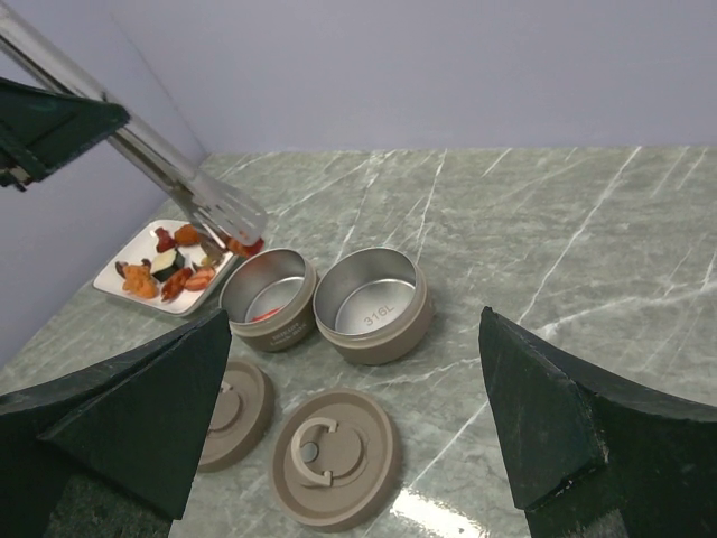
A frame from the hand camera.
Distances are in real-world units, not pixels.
Q: distance between the spot at pixel (x=611, y=201) and the spot at pixel (x=244, y=312)? Roughly is fine. Reply in plain English.

approx 431 millimetres

Camera-to-spot at pixel (x=483, y=232) range? Roughly is fine. Reply in plain English.

Somewhere near 503 millimetres.

Distance to the spot at pixel (x=182, y=144) exceeds distance to the spot at pixel (x=244, y=312) by how much? Roughly is fine. Reply in plain English.

by 379 millimetres

i need the depth for the spot at pixel (x=375, y=370)
Roughly is fine. Reply in plain English.

The depth is 431 millimetres.

Which one's nearer, the spot at pixel (x=611, y=201) or the spot at pixel (x=363, y=399)? Reply in plain English.

The nearer one is the spot at pixel (x=363, y=399).

Need depth of the spot at pixel (x=512, y=158) from the camera. Roughly is fine. Reply in plain English.

Estimated at 571 millimetres.

